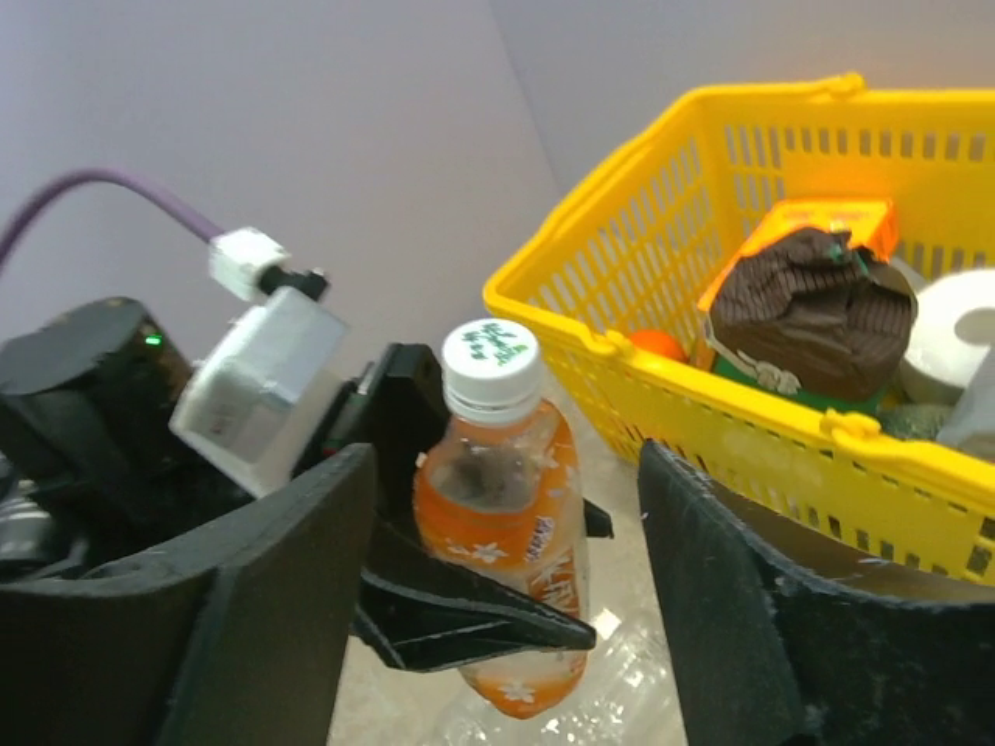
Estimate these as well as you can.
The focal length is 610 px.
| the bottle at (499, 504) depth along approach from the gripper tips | 0.016 metres |
